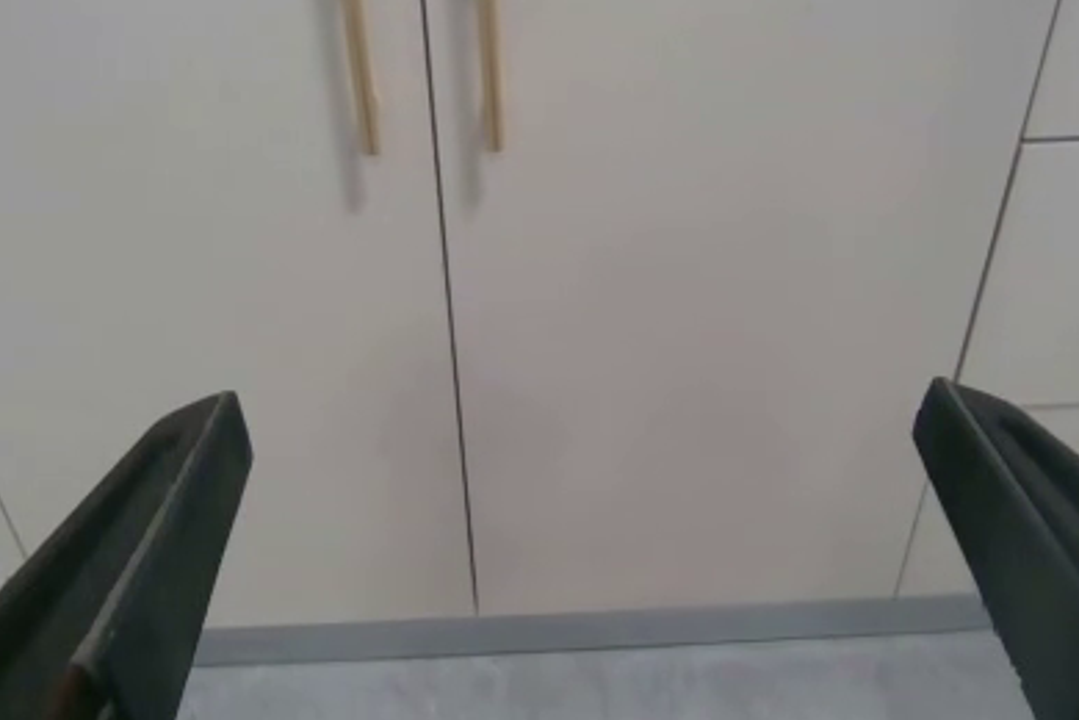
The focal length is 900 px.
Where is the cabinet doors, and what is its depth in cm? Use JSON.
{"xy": [748, 278], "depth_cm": 66.3}
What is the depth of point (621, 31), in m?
0.55
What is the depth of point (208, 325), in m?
0.66
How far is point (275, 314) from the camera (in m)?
0.66
